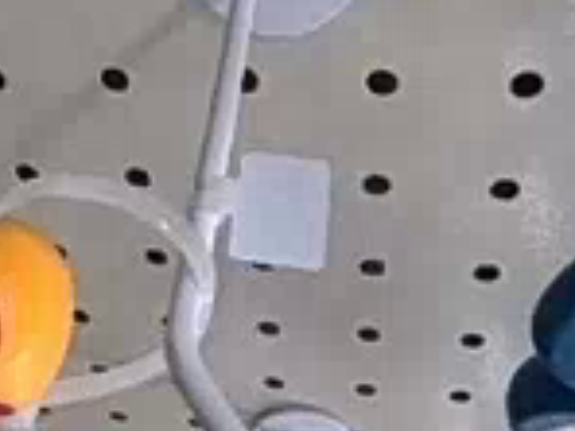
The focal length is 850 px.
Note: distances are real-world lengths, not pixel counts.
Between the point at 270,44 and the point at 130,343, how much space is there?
119mm

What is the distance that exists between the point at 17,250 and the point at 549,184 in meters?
0.128

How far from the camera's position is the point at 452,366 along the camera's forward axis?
249mm

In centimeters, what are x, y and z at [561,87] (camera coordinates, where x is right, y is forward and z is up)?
(5.4, 17.8, 2.5)

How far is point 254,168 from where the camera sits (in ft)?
0.400

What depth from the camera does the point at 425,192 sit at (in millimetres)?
202

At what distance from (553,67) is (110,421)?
0.196 meters

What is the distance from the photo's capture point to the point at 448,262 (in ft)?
0.715

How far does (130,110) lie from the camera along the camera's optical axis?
7.60 inches

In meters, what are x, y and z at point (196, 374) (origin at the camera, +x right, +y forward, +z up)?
(-0.011, 0.098, -0.019)

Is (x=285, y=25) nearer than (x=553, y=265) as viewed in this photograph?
Yes

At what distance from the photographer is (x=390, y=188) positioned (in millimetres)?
202

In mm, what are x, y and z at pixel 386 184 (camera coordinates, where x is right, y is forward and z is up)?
(22, 201, 7)

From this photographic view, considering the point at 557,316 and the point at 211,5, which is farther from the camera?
the point at 211,5

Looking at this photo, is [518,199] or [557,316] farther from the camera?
[518,199]

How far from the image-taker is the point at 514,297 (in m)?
0.224

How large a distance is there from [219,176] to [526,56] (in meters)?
0.082

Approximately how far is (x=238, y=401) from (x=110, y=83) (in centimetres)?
12.8

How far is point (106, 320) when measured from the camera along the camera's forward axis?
0.251 metres

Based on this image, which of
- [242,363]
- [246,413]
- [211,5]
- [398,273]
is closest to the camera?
[211,5]

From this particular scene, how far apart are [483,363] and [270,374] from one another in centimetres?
6.5

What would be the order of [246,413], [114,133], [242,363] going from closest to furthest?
[114,133]
[242,363]
[246,413]

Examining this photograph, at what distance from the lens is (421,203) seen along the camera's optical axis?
20.4cm
